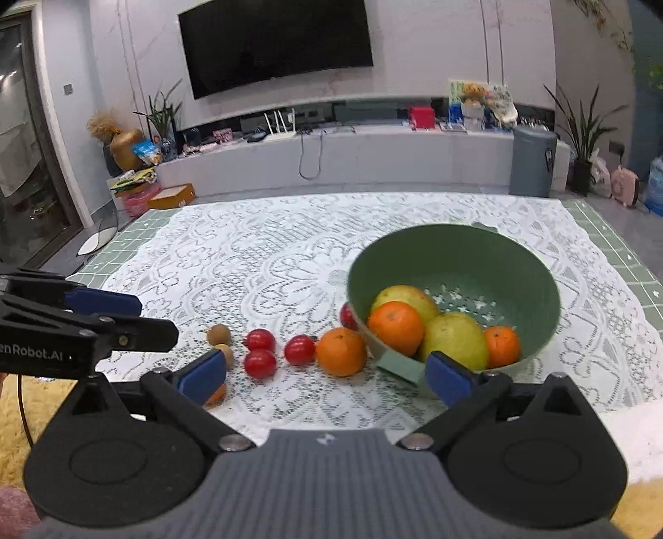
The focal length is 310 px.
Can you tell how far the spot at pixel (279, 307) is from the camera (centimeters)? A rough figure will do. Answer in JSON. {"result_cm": 38}
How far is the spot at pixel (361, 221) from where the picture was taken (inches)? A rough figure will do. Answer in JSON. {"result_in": 21}
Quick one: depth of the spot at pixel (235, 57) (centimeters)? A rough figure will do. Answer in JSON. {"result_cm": 155}
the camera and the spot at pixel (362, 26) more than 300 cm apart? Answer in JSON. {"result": false}
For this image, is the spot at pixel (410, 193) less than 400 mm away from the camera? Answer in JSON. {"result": false}
